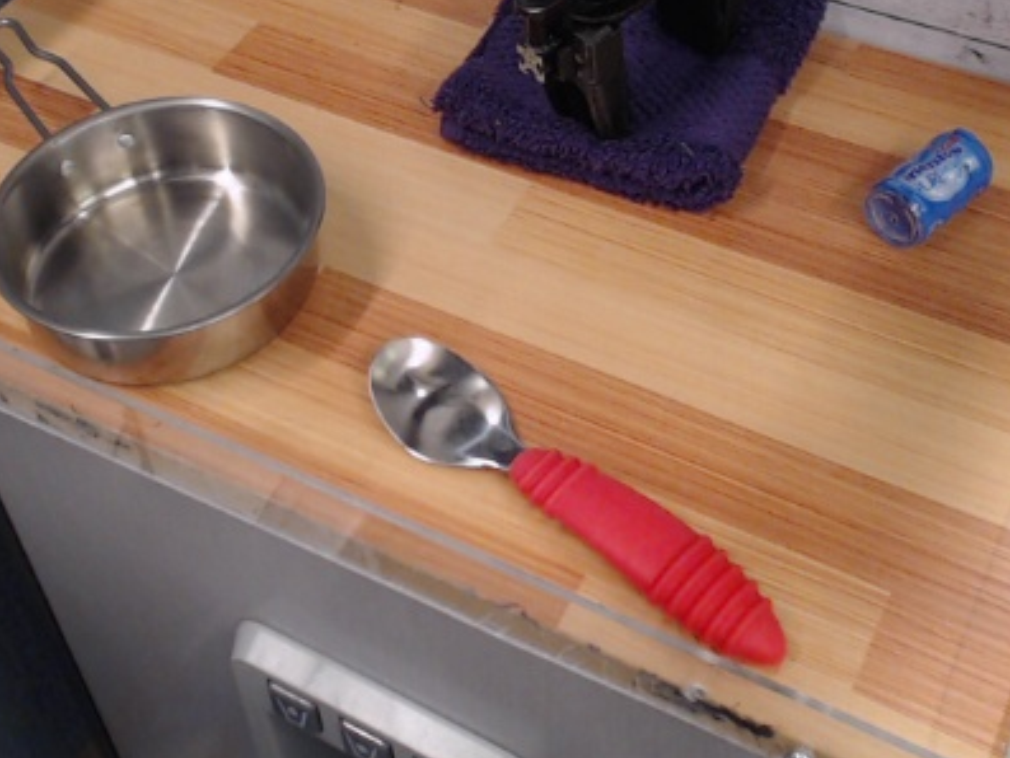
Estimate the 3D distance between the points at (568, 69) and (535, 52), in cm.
1.5
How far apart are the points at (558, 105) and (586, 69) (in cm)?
4.0
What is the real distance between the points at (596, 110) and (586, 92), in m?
0.010
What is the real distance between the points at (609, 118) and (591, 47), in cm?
3.5
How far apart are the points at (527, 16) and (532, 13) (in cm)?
1.7
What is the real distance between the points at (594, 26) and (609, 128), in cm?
4.2
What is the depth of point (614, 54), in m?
0.458
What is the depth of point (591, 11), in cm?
45.9
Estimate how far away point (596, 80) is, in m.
0.458
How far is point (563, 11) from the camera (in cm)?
44.9
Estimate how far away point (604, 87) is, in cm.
46.3
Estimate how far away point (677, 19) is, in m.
0.522
